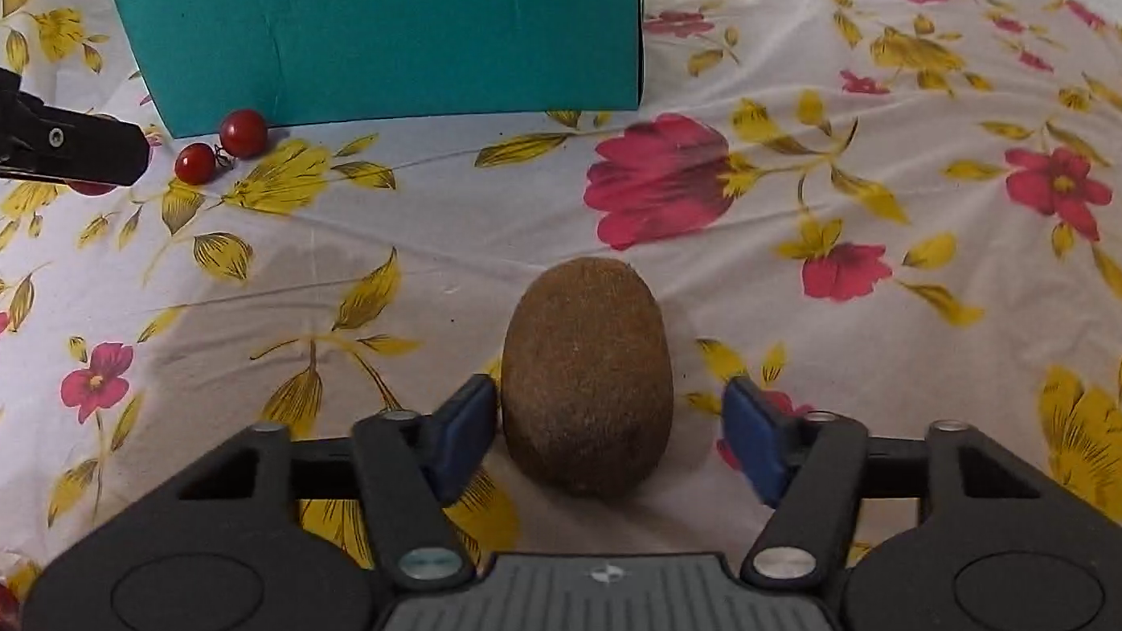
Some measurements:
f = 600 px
(1) Is the width of the brown kiwi too great for fingers that open to 9 cm? (Y/N)
Solution: N
(2) Which way does the brown kiwi have to go in the picture to reach the flowered cloth located at (904, 188)? Up or down?
Solution: up
(3) Taking the brown kiwi as the reference, is the cherry tomato located at (243, 133) farther or closer from the camera's point of view?
Solution: farther
(4) relative to the camera, is the brown kiwi farther or closer than the flowered cloth located at (904, 188)?
Solution: closer
(5) Compared to the flowered cloth located at (904, 188), does the brown kiwi lie to the left or the right in this wrist-camera image?
Solution: left
(6) Which side is the cherry tomato located at (243, 133) on compared to the flowered cloth located at (904, 188) in the image, right or left?
Solution: left
